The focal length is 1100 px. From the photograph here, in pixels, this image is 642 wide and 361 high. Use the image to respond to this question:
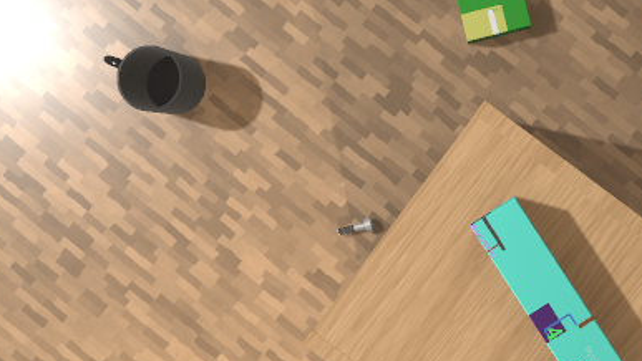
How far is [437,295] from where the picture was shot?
99.3cm

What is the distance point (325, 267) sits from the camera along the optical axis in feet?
4.794

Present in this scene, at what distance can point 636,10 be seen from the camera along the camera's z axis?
1.389m

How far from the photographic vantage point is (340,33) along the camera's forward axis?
1.450 meters

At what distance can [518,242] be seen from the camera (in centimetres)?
94.1

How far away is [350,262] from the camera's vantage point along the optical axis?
1.456m

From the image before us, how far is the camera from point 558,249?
0.975 meters

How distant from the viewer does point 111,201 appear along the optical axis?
1504mm
